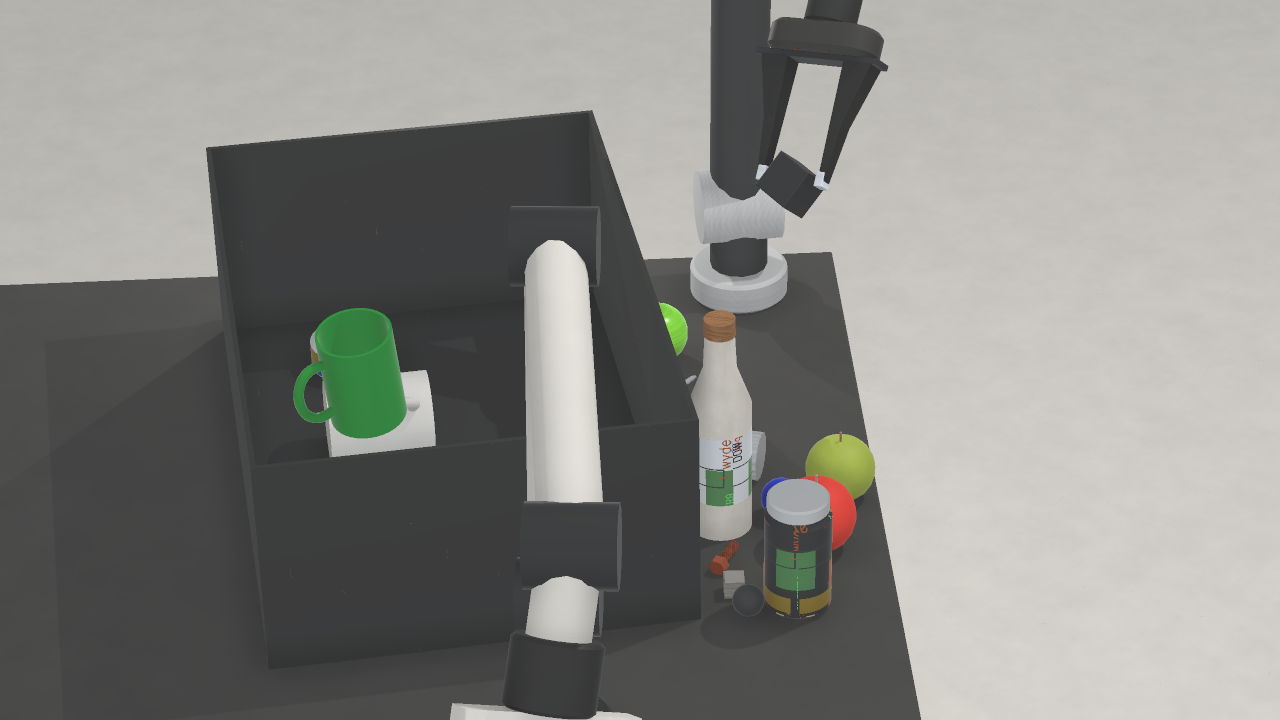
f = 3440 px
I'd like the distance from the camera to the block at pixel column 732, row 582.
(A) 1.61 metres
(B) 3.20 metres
B
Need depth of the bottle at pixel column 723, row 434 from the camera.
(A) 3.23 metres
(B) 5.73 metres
A
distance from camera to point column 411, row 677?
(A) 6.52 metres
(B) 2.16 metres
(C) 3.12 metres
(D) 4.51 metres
C
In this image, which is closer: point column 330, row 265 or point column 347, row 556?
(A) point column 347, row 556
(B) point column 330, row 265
A
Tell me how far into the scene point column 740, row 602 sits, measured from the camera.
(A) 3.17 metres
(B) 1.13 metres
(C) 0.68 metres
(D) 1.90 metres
A
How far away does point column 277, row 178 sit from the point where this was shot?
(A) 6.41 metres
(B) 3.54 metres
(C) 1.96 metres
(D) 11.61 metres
B
